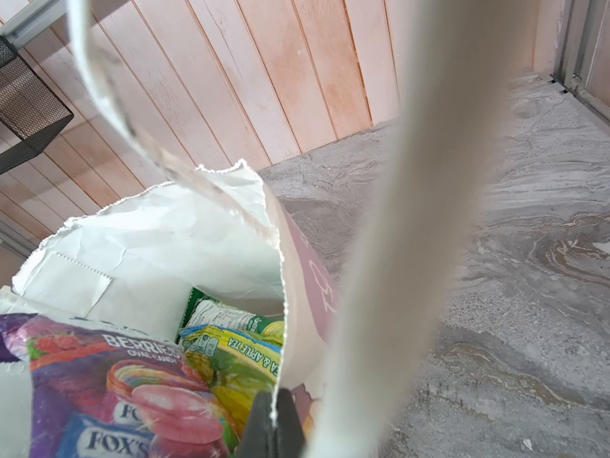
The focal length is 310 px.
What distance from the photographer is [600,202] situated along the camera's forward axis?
14.07 inches

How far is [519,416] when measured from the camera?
275 millimetres

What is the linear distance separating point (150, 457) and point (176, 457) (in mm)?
11

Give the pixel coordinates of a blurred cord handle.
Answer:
(403, 245)

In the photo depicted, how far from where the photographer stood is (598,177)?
0.374 metres

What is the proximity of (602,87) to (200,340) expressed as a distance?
0.587m

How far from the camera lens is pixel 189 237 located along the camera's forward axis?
0.217 m

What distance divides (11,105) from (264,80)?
17.73 inches

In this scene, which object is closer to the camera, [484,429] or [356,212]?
[484,429]

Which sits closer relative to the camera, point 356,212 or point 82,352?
point 82,352

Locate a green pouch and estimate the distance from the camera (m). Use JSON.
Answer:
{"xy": [219, 314], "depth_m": 0.231}

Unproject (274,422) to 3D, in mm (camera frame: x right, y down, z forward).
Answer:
(-8, 44, 75)

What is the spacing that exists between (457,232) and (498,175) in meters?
0.097

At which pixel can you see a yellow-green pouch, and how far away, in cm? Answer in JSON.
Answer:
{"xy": [233, 356], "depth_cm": 19.7}

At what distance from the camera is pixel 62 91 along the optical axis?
512 millimetres

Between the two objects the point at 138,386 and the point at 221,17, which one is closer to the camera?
the point at 138,386

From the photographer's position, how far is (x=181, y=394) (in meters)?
0.144

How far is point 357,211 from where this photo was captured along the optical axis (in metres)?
0.476

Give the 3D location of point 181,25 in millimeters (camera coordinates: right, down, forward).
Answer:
(-192, -294, 467)

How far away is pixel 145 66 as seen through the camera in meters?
0.505
